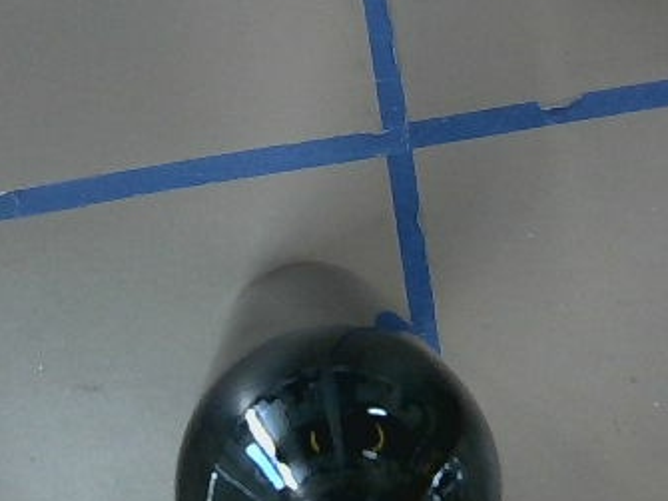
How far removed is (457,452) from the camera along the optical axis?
19.7cm

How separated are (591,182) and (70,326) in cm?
20.4

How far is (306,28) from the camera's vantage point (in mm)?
338

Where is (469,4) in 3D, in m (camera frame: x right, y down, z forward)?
(0.050, -0.090, 0.340)

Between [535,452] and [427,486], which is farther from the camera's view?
[535,452]

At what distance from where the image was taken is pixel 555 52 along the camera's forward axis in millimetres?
344

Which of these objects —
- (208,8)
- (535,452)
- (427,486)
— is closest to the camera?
(427,486)

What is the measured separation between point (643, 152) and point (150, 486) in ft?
0.747

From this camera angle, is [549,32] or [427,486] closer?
[427,486]

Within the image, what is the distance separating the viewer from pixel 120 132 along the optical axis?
13.35 inches

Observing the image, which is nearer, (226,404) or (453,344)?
(226,404)

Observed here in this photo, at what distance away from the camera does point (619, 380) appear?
36.0 cm

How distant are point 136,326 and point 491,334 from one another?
13.6 centimetres

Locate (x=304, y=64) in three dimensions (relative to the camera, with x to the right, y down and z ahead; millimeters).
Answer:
(-11, -68, 339)

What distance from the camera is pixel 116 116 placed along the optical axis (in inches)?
13.32

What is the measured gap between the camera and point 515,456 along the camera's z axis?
36.2 cm

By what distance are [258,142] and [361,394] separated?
165 millimetres

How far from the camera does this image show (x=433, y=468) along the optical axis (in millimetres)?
191

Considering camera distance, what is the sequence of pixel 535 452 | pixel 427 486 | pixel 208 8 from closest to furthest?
pixel 427 486 < pixel 208 8 < pixel 535 452

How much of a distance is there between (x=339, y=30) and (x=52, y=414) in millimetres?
180

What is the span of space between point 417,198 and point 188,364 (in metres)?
0.107

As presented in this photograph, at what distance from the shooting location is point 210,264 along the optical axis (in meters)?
0.347

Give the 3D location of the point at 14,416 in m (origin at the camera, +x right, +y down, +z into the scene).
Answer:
(-0.121, 0.063, 0.350)
